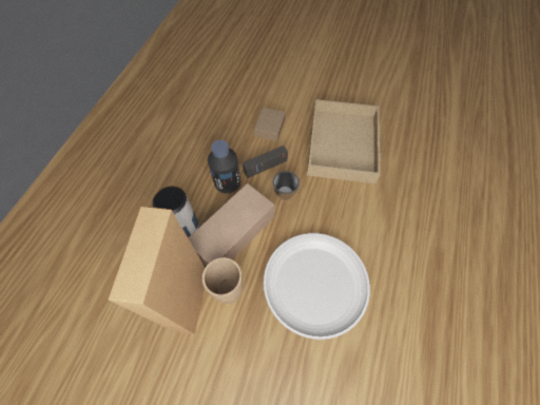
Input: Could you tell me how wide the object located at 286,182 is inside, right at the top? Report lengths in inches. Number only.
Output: 1.8
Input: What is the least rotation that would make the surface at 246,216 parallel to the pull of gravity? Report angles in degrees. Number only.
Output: 90
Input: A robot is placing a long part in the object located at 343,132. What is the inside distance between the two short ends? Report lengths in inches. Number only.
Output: 7.0
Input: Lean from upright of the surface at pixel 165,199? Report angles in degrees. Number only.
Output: 90
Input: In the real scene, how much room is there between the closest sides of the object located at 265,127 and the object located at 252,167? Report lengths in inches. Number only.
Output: 1.5
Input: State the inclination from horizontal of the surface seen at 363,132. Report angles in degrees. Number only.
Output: 0
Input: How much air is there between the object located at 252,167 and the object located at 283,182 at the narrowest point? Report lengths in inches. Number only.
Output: 1.7
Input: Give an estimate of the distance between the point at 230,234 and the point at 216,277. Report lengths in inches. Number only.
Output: 3.0
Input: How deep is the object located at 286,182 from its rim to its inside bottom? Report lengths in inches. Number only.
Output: 1.6
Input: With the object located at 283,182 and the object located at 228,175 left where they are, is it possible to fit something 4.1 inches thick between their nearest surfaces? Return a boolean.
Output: false
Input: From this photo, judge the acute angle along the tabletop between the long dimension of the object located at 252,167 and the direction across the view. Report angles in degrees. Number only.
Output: 28
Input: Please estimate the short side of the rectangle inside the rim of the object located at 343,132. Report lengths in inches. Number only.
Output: 5.3
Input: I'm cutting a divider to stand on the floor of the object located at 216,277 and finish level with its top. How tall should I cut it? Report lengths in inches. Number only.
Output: 3.3
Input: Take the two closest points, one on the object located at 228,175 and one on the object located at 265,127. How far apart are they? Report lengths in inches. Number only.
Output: 4.1
